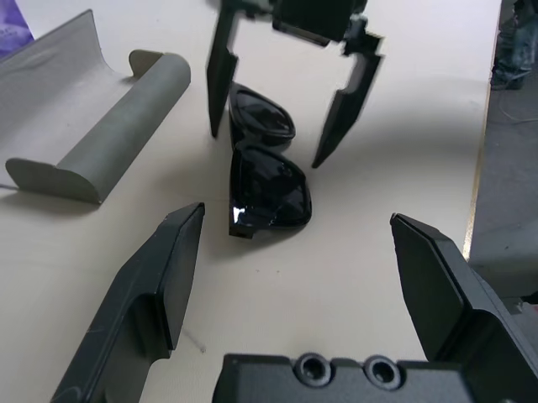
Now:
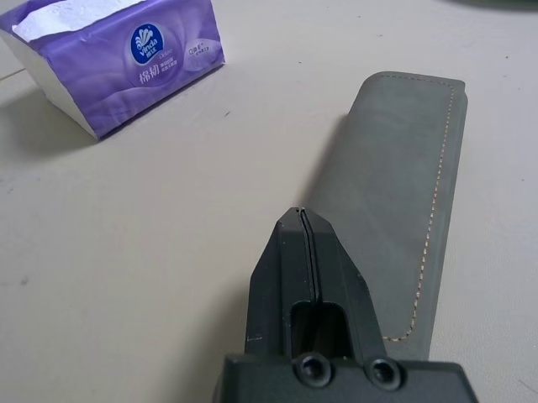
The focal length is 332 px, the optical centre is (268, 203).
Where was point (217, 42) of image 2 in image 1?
[26, 30]
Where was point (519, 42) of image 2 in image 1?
[255, 39]
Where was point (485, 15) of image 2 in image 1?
[243, 23]
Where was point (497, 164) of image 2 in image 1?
hidden
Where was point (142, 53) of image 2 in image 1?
out of view
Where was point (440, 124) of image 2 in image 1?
[156, 73]
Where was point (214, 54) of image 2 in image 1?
[24, 38]
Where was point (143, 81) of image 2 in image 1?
out of view
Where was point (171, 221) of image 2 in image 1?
out of view
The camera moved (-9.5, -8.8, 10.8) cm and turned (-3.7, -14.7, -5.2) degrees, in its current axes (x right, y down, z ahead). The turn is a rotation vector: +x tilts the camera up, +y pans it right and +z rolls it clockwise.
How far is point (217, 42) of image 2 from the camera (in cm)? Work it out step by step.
Match in image 1: (26, 30)
Lens distortion: small
With the camera's turn undone = (26, 30) rotated by (3.7, 14.7, 5.2) degrees = (147, 11)
Shift in x = 147 − 217 = -70 px
Pixels from centre = 147 − 268 = -121 px
Depth = (focal length × move right − pixels from centre × move ahead) / shift = (332 × (-9.5) − (-121) × 10.8) / (-70) = (-3154 − (-1306.8)) / (-70) = -1847.2 / (-70) = 26.4 cm
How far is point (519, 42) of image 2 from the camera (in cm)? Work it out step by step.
Match in image 1: (255, 39)
Lens distortion: small
With the camera's turn undone = (255, 39) rotated by (3.7, 14.7, 5.2) degrees = (360, 9)
Shift in x = 360 − 519 = -159 px
Pixels from centre = 360 − 268 = 92 px
Depth = (focal length × move right − pixels from centre × move ahead) / shift = (332 × (-9.5) − 92 × 10.8) / (-159) = (-3154 − 993.6) / (-159) = -4147.6 / (-159) = 26.1 cm
